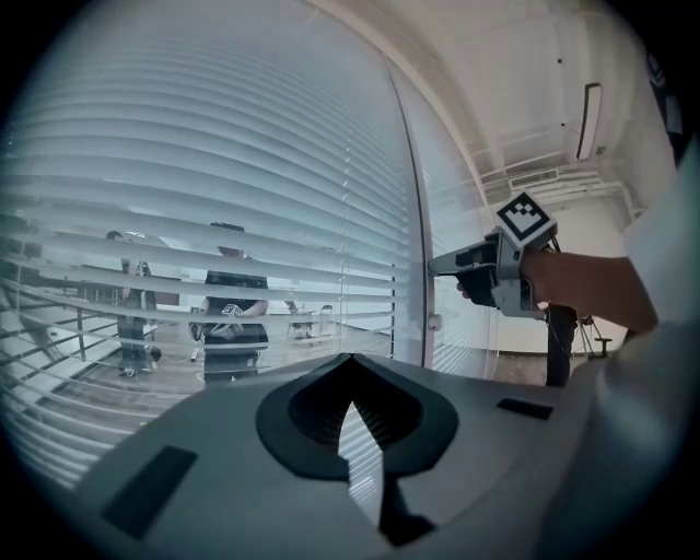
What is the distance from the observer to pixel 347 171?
0.213 metres

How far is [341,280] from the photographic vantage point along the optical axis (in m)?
0.193

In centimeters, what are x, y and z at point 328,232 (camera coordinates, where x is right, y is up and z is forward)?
(-2.6, 5.2, 18.7)

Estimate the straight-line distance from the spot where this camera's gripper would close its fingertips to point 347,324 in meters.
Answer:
0.082

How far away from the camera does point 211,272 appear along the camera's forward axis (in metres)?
0.108

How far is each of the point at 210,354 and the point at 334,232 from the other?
6.84 inches

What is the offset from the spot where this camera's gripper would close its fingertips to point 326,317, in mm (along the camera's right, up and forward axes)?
(-35, 10, 64)

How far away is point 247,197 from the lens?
5.12 inches

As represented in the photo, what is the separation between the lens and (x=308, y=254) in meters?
0.169

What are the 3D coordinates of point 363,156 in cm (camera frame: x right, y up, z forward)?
(2.1, 20.1, 23.9)

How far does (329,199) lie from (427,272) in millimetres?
221

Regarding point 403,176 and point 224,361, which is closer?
point 224,361

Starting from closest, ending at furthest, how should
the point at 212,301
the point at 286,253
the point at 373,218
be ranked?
the point at 212,301
the point at 286,253
the point at 373,218

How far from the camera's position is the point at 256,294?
5.15 inches

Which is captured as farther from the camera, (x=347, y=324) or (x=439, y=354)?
(x=439, y=354)

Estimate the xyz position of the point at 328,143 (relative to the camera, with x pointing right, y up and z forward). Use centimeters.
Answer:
(-3.2, 18.9, 19.4)

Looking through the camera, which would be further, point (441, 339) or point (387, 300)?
point (441, 339)

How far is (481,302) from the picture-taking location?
0.757ft

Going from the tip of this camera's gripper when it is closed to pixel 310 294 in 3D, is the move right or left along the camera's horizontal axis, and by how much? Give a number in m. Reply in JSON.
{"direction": "left", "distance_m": 0.050}

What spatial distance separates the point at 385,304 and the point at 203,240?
224 millimetres

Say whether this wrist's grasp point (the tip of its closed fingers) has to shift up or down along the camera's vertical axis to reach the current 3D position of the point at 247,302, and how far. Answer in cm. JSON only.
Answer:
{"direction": "up", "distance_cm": 3.2}

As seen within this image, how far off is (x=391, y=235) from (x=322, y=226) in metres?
0.126

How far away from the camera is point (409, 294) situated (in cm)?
27.4

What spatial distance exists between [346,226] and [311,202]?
53 millimetres

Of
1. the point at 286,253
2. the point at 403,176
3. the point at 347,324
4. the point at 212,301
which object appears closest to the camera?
the point at 212,301

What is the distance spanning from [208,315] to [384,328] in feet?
0.682

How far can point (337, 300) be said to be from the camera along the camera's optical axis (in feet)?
0.611
